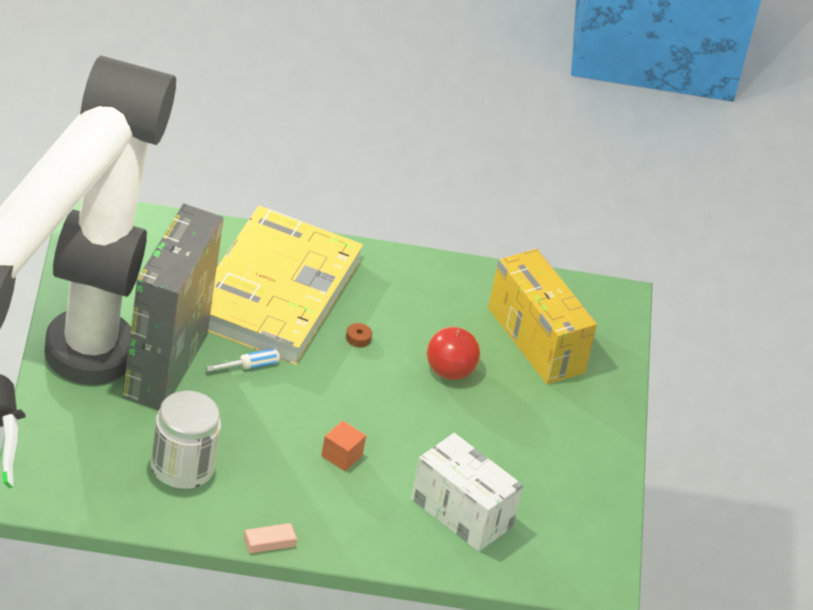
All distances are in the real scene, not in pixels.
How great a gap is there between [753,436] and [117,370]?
1425 millimetres

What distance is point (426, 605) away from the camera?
209.07 inches

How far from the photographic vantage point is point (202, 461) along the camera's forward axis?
4.487 metres

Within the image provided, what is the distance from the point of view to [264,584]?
17.374 ft

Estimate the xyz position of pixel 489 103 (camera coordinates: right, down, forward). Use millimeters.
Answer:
(149, -361, 6194)

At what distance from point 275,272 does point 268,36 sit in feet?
4.989

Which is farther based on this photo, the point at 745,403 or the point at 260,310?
the point at 745,403

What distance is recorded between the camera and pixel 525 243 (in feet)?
19.484

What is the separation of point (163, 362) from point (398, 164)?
1554 millimetres

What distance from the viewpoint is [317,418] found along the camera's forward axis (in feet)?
15.243

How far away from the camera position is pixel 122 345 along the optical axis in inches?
182.85

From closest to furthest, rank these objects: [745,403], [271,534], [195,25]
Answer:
[271,534], [745,403], [195,25]

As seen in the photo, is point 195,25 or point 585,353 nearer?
point 585,353

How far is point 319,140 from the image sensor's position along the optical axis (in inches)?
238.48

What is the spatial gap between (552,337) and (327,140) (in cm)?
143.5

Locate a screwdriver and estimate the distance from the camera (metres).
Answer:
[250, 360], 4.681 metres

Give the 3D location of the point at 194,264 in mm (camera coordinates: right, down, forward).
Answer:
(-276, -53, 4504)

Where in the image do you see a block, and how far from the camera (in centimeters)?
(270,538), 445.5 centimeters

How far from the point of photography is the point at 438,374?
4.714 metres
